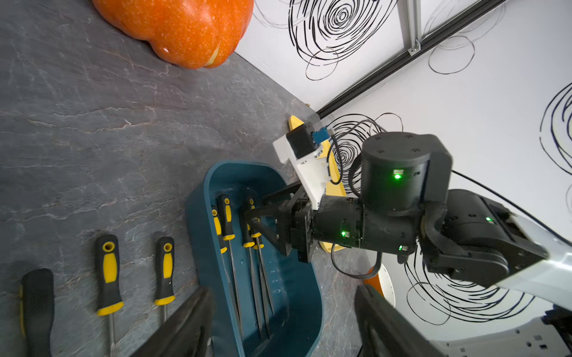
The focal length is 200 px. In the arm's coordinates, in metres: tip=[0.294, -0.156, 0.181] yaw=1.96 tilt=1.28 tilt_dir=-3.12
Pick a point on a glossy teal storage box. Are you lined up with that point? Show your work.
Glossy teal storage box: pixel (233, 177)
Where the gripper would land if it went straight down: (139, 314)
Error right in the picture ≈ 0.054 m
Error up in the picture ≈ 0.167 m
Picture right, in the arm's axes = (cos(yaw), sin(yaw)) = (cos(1.96), sin(1.96)) = (-0.379, 0.925)
Picture up, in the arm's axes = (-sin(yaw), cos(yaw)) = (-0.925, -0.379)
Move = error right · picture right + error up · picture up = 0.054 · (-0.379, 0.925) + 0.167 · (-0.925, -0.379) = (-0.175, -0.013) m
Target = tip + move = (0.294, -0.156) + (-0.175, -0.013) = (0.119, -0.169) m
Length of the move = √((-0.175)² + (-0.013)²) = 0.175 m
Lined up (within 0.02 m)? 0.175 ≥ 0.02, so no
